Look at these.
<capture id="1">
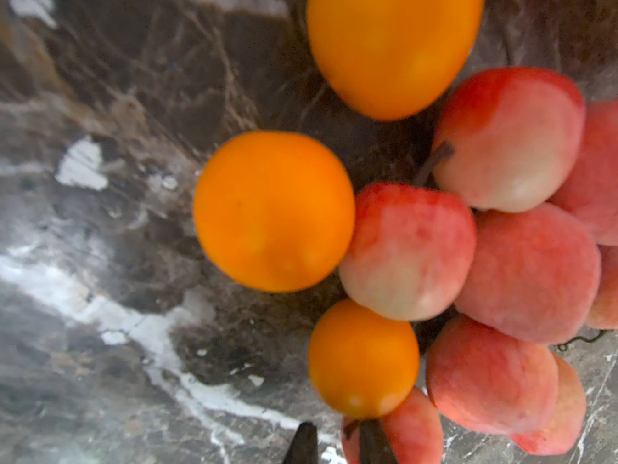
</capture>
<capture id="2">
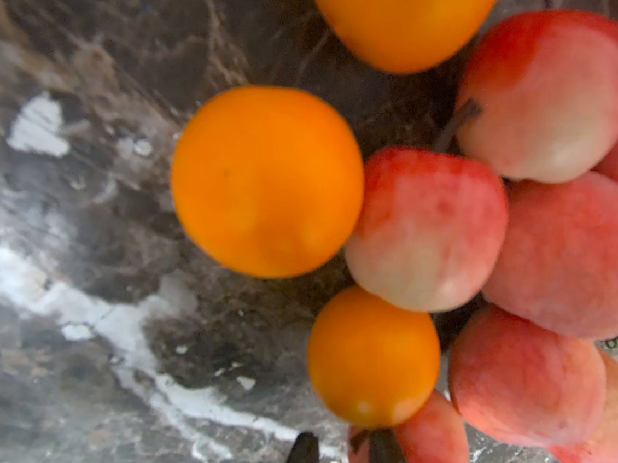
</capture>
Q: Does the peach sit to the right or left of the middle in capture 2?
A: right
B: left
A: A
